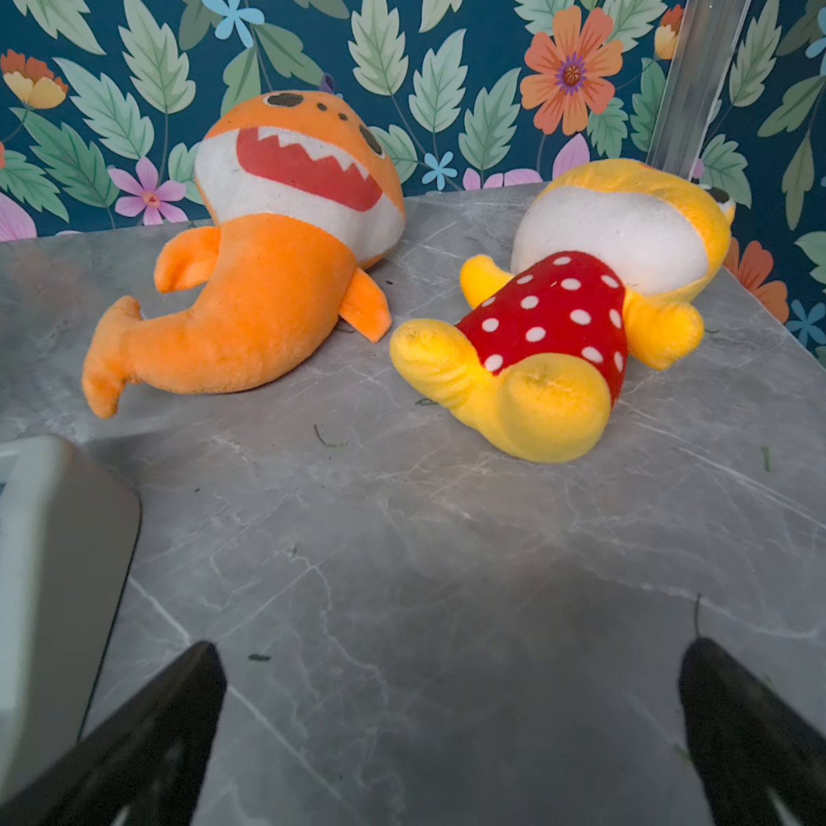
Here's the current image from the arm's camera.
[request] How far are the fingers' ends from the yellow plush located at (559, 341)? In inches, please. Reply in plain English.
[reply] From the end effector fingertips to the yellow plush located at (559, 341) it is 5.0 inches.
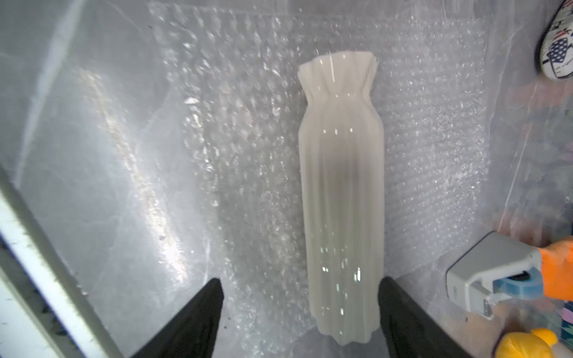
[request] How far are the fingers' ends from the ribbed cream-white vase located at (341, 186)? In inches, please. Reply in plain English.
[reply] From the end effector fingertips to the ribbed cream-white vase located at (341, 186) it is 2.6 inches.
